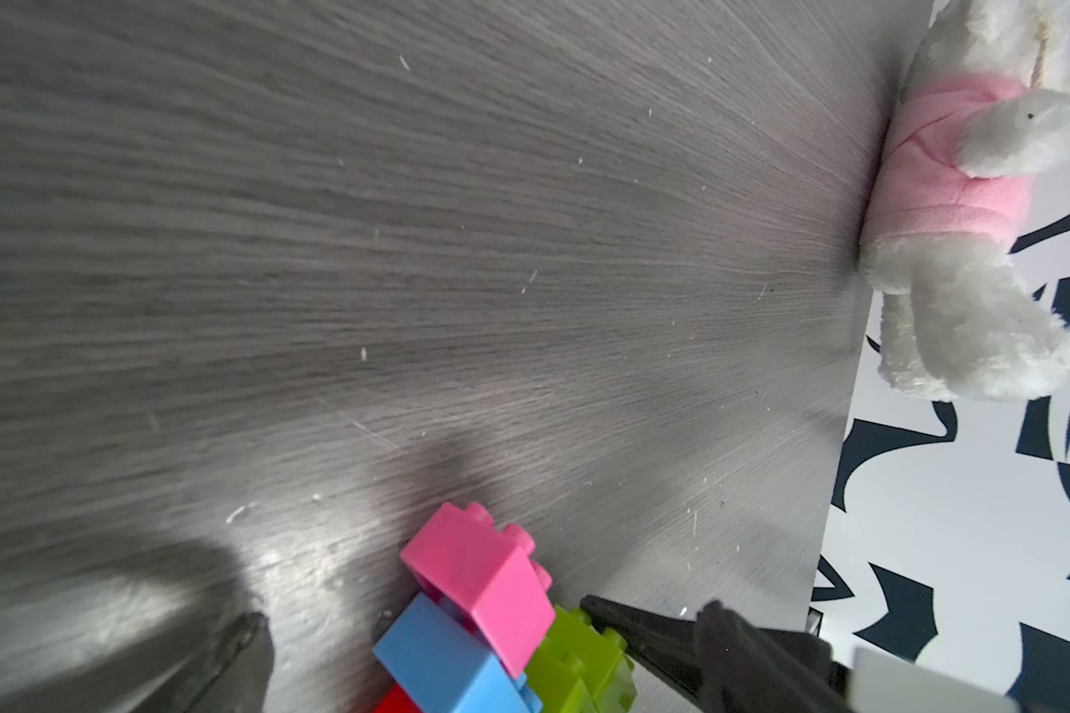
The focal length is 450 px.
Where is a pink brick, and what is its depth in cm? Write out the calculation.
Location: (469, 562)
Edge pixels: (432, 518), (546, 631)
Span in the image = √((546 − 432)² + (631 − 518)²) = 161 px
Actual span ≈ 4.2 cm
Depth = focal length × actual span / span in the image = 450 × 4.2 / 161 = 11.7 cm
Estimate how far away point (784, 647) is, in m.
0.136
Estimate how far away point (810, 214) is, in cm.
29.9
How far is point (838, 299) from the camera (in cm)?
39.0
